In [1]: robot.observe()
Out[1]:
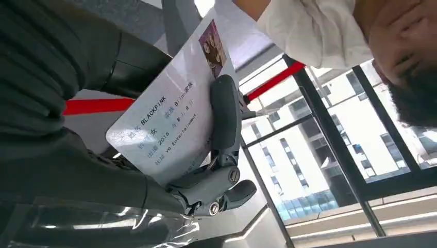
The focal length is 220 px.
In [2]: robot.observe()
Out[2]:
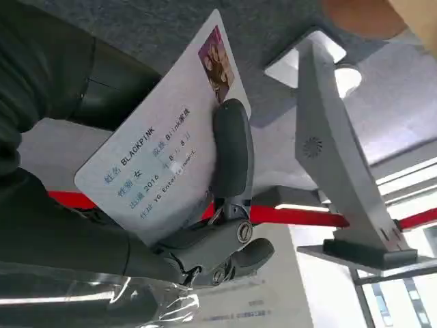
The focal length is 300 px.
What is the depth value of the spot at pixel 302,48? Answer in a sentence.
The spot at pixel 302,48 sits about 1.30 metres away.

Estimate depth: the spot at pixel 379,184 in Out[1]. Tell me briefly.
Close to 2.60 metres.

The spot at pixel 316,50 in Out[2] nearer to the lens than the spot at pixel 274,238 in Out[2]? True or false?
true

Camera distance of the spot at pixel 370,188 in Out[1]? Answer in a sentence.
The depth is 2.65 metres.

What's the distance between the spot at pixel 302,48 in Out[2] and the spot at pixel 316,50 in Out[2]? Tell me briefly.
Approximately 0.06 metres.

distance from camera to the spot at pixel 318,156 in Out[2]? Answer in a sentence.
The spot at pixel 318,156 in Out[2] sits about 1.15 metres away.

